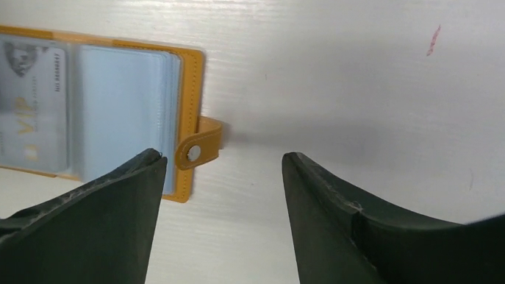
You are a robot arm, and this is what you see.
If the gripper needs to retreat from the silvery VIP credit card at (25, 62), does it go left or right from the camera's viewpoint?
Right
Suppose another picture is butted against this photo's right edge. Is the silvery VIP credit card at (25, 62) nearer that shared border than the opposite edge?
No
